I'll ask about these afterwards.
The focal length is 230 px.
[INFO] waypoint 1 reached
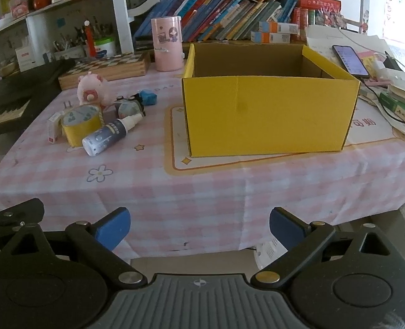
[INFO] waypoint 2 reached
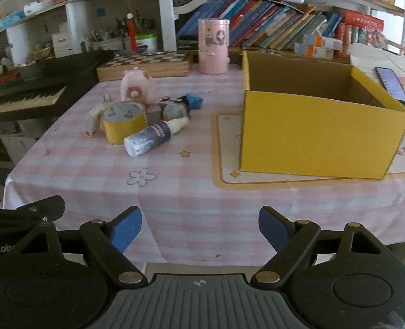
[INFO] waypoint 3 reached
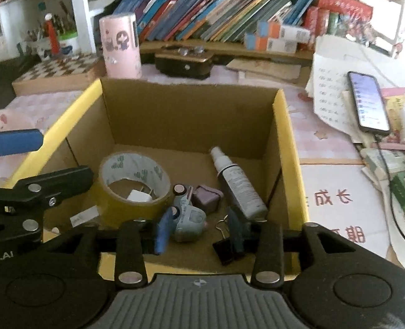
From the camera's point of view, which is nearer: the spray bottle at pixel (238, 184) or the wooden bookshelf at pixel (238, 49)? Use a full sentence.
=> The spray bottle at pixel (238, 184) and the wooden bookshelf at pixel (238, 49) differ in depth, and the closer of them is the spray bottle.
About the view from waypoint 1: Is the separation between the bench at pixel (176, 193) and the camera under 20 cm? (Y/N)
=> N
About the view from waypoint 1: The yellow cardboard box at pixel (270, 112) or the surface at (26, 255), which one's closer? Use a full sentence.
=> Of the surface at (26, 255) and the yellow cardboard box at pixel (270, 112), the shallower in depth is the surface at (26, 255).
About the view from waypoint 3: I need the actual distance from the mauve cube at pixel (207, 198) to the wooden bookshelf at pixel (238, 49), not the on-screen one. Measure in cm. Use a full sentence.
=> The straight-line distance between the mauve cube at pixel (207, 198) and the wooden bookshelf at pixel (238, 49) is 49.3 cm.
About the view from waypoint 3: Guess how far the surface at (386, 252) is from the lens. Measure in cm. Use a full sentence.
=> In camera coordinates, the surface at (386, 252) has a depth of 22.3 cm.
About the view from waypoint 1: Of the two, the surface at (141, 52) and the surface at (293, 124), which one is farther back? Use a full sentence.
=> As for the surface at (141, 52) and the surface at (293, 124), the farther away is the surface at (141, 52).
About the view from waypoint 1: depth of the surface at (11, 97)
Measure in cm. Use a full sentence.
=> The camera is separated from the surface at (11, 97) by 57.8 cm.
